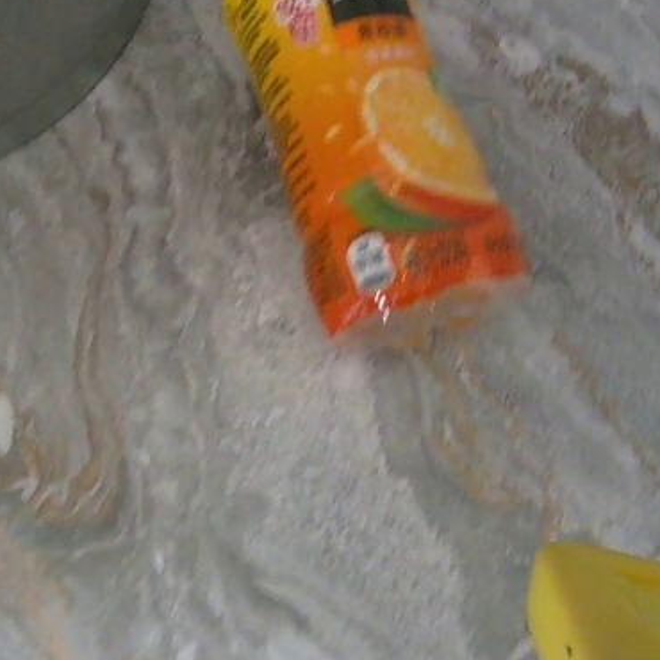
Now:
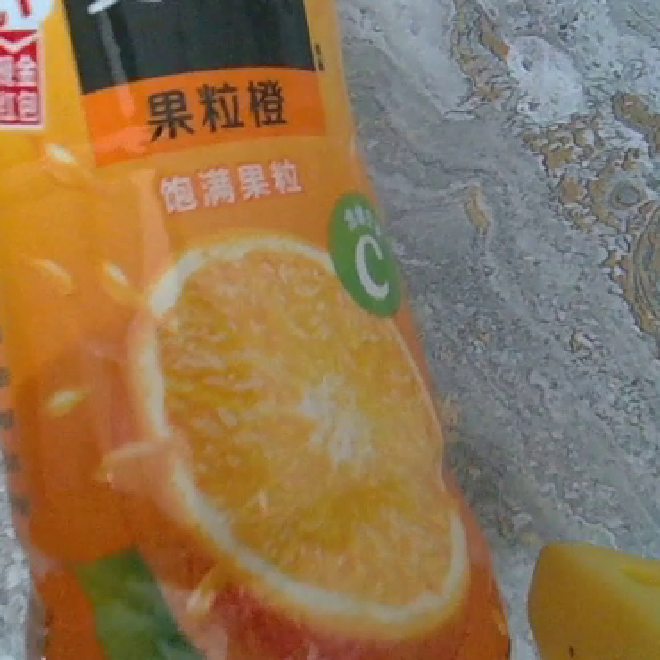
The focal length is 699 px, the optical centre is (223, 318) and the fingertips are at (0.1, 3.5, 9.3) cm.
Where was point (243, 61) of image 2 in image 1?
[389, 14]
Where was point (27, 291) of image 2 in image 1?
[313, 100]
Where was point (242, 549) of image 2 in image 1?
[410, 169]
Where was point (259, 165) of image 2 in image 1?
[399, 47]
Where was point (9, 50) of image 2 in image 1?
[302, 17]
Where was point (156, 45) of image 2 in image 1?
[359, 8]
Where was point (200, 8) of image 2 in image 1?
out of view
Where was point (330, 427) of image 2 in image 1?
[437, 131]
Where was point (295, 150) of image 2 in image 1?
[411, 44]
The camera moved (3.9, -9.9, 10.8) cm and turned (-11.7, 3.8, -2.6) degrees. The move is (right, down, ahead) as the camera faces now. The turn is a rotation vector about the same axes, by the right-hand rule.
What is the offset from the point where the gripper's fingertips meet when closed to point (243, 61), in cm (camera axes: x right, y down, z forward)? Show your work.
Same point in image 1: (389, 14)
Lens distortion: small
With the camera's turn undone = (389, 14) rotated by (11.7, -3.8, 2.6) degrees = (376, -160)
Shift in y = -160 - 61 = -221 px
Pixels from centre = -160 - 318 = -478 px
Depth = (focal length × move down - pixels from centre × move ahead) / shift = (699 × (-9.9) - (-478) × 10.8) / (-221) = (-6920.1 - (-5162.4)) / (-221) = -1757.7 / (-221) = 8.0 cm
Right of the camera = (x - centre x) × depth / focal length = (243 - 223) × 8.0 / 699 = 0.2 cm
Down from the camera = (y - centre y) × depth / focal length = (61 - 318) × 8.0 / 699 = -2.9 cm
Offset = (right, down, depth) - fingertips = (0.2, -2.9, 8.0) - (0.1, 3.5, 9.3) = (0.1, -6.4, -1.3) cm
Is that point where the fingertips would close? no
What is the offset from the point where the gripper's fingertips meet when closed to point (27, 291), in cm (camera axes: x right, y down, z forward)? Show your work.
Same point in image 1: (313, 100)
Lens distortion: small
With the camera's turn undone = (313, 100) rotated by (11.7, -3.8, 2.6) degrees = (286, -64)
Shift in y = -64 - 291 = -355 px
Pixels from centre = -64 - 318 = -382 px
Depth = (focal length × move down - pixels from centre × move ahead) / shift = (699 × (-9.9) - (-382) × 10.8) / (-355) = (-6920.1 - (-4125.6)) / (-355) = -2794.5 / (-355) = 7.9 cm
Right of the camera = (x - centre x) × depth / focal length = (27 - 223) × 7.9 / 699 = -2.2 cm
Down from the camera = (y - centre y) × depth / focal length = (291 - 318) × 7.9 / 699 = -0.3 cm
Offset = (right, down, depth) - fingertips = (-2.2, -0.3, 7.9) - (0.1, 3.5, 9.3) = (-2.3, -3.8, -1.4) cm
Is that point where the fingertips would close? no
